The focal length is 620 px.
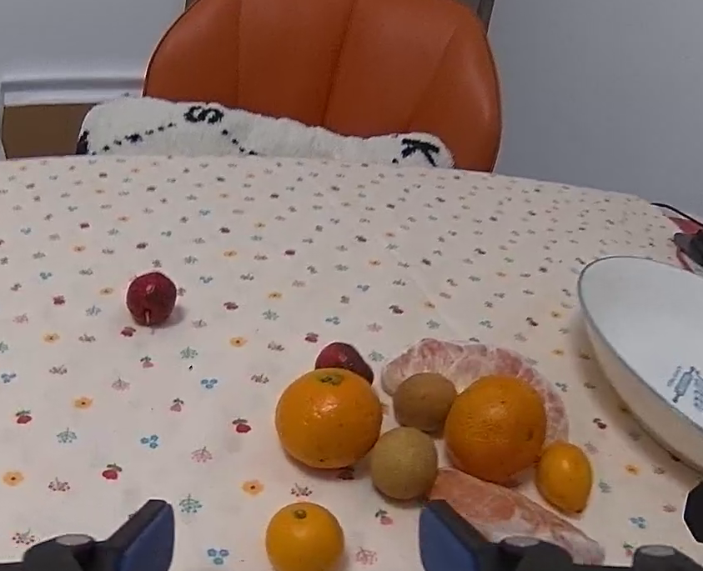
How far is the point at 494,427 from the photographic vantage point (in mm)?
226

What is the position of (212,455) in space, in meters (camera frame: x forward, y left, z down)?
(0.226, 0.053, 0.064)

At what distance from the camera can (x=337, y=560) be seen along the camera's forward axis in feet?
0.61

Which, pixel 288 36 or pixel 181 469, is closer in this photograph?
pixel 181 469

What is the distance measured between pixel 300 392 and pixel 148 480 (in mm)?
65

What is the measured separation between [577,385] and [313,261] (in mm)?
169

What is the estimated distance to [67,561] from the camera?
8.6cm

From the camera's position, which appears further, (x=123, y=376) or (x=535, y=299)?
(x=535, y=299)

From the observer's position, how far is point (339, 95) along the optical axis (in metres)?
0.85

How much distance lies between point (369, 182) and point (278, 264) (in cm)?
17.7

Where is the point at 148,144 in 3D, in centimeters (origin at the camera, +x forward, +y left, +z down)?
(72.1, 24.5, -17.8)

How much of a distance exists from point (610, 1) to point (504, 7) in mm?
461

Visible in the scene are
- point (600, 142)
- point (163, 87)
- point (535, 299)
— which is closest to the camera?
point (535, 299)

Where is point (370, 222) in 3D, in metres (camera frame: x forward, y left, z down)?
(0.437, -0.014, -0.044)

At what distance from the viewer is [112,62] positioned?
4.987ft

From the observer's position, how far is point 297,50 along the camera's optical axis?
2.723 ft

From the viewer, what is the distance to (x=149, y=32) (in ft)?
4.97

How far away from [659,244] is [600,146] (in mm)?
923

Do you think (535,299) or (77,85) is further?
(77,85)

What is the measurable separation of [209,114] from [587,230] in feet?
1.57

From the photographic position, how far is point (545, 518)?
0.668ft

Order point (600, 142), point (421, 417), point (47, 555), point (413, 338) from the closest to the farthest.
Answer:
point (47, 555) < point (421, 417) < point (413, 338) < point (600, 142)

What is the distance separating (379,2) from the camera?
82.7 cm
